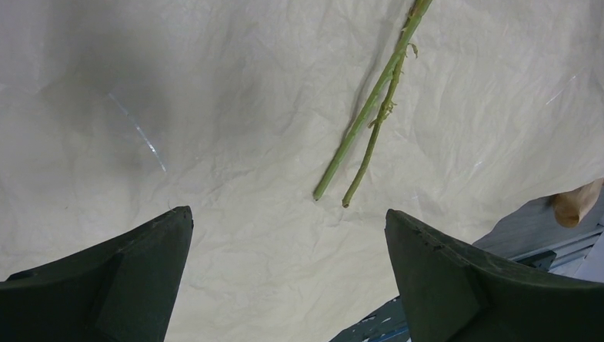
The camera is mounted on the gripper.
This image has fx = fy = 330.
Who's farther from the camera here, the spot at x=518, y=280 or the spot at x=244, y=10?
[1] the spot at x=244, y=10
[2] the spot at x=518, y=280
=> 1
